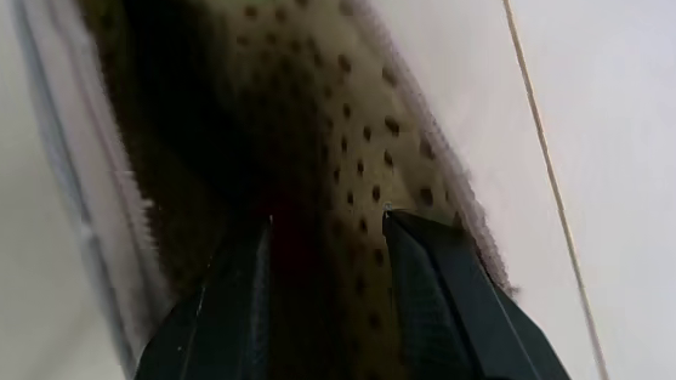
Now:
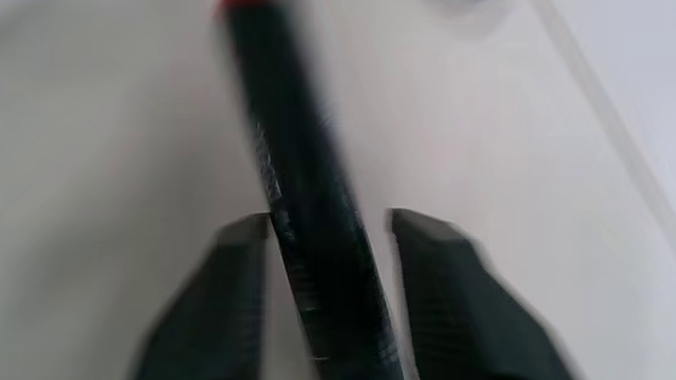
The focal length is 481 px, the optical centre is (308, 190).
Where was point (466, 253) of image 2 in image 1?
on the gripper
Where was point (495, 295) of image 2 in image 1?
on the gripper
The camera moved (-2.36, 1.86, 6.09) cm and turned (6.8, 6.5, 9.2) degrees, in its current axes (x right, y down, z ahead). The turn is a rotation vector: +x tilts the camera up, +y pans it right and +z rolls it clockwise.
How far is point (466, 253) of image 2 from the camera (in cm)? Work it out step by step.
Same point in image 1: it moves with the camera, so can't triangulate
Depth ≈ 7.6 cm
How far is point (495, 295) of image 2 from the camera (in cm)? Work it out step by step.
Same point in image 1: it moves with the camera, so can't triangulate
Depth ≈ 6.9 cm
